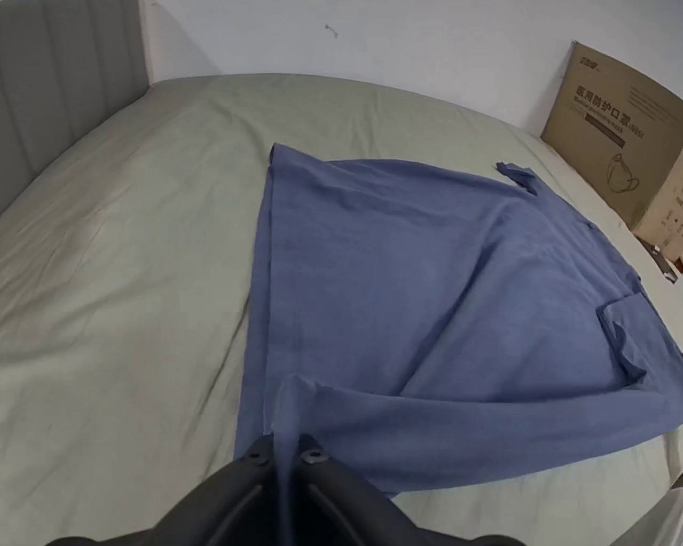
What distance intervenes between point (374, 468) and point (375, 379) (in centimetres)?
6.2

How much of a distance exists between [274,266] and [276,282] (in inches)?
0.70

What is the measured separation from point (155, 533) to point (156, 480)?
0.11m

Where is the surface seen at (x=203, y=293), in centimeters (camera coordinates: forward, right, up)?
(21.6, -10.5, -1.5)

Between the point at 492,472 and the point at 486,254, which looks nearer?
the point at 492,472

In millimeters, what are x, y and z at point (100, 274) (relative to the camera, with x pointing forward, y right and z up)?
(207, -207, 5)

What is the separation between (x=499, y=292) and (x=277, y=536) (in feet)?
0.92

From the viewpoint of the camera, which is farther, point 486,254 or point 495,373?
point 486,254

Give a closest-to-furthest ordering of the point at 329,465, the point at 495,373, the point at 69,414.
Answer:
the point at 329,465, the point at 69,414, the point at 495,373

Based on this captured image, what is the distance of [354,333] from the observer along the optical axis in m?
0.22

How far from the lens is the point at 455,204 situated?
1.243 ft

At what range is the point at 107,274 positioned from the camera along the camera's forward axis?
209mm

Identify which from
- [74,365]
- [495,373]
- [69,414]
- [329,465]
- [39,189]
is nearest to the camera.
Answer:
[329,465]

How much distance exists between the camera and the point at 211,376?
0.17 meters

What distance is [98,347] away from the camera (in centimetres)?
16.3

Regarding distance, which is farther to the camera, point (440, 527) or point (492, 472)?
point (492, 472)

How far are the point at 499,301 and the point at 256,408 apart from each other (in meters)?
0.24

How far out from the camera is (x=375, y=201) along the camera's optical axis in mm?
337

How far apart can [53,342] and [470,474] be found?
320 mm

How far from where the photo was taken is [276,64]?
83.8 cm

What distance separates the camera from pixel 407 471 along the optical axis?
15.5 cm

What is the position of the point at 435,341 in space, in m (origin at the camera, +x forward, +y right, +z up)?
(0.234, 0.077, -0.053)

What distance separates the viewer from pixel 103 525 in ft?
0.29
